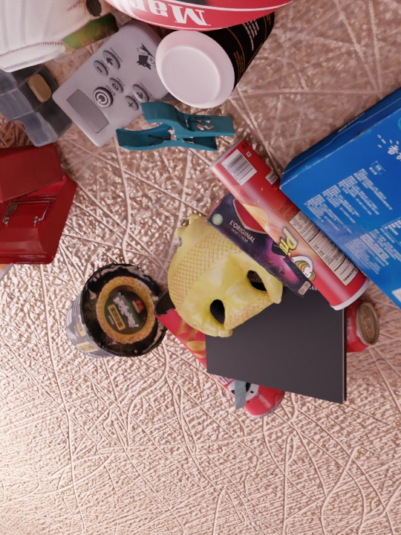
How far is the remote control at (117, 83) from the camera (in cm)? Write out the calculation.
Edges: (70, 119), (160, 38)
Physical span parallel to the image plane ~ 12.2 cm
Apparent span = sqrt((160 - 70)**2 + (119 - 38)**2) = 121 px
Focal length ~ 680 px
Depth = focal length * physical span / apparent span = 680 * 12.2 / 121 = 68.6 cm
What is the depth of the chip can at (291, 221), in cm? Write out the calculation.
Edges: (224, 151), (357, 299)
Physical span parallel to the image plane ~ 22.1 cm
Apparent span = sqrt((357 - 224)**2 + (299 - 151)**2) = 199 px
Depth = focal length * physical span / apparent span = 680 * 22.1 / 199 = 75.5 cm
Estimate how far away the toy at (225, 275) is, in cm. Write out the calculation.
Edges: (183, 224), (278, 303)
Physical span parallel to the image plane ~ 15.6 cm
Apparent span = sqrt((278 - 183)**2 + (303 - 224)**2) = 124 px
Depth = focal length * physical span / apparent span = 680 * 15.6 / 124 = 85.5 cm
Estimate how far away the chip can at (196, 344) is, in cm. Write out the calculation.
Edges: (157, 305), (276, 407)
Physical span parallel to the image plane ~ 23.0 cm
Apparent span = sqrt((276 - 157)**2 + (407 - 305)**2) = 157 px
Depth = focal length * physical span / apparent span = 680 * 23.0 / 157 = 99.6 cm
